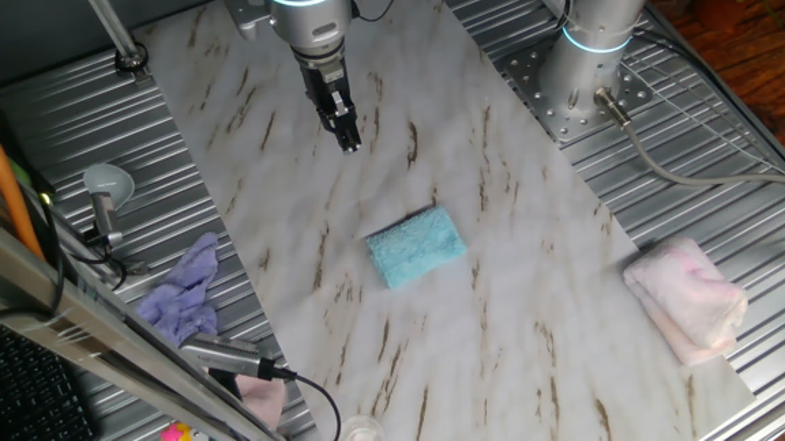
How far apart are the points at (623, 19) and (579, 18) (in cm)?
7.0
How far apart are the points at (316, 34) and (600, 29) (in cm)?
52.1
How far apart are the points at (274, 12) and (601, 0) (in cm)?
53.3
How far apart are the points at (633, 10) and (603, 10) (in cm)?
4.9
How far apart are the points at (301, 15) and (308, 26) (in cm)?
1.8
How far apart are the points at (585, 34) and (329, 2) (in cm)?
52.2
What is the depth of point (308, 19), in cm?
70.2
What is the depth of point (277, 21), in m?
0.719
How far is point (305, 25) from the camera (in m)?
0.710
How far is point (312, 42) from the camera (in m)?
0.736
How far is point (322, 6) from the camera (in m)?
0.696
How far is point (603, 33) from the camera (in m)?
1.043
